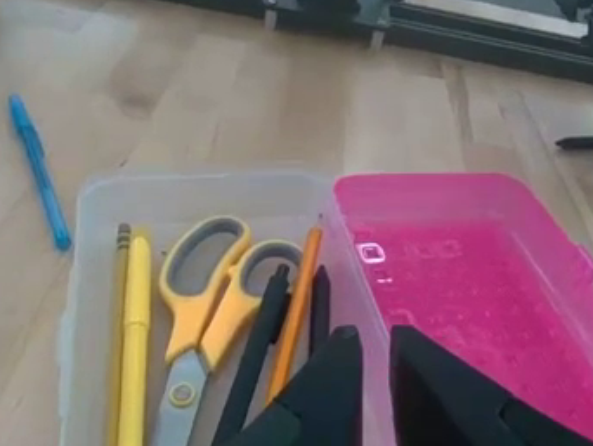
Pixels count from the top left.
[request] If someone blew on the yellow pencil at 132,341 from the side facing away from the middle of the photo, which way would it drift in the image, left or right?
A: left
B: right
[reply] B: right
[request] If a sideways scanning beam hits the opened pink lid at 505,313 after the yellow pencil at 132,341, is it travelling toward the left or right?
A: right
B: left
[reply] A: right
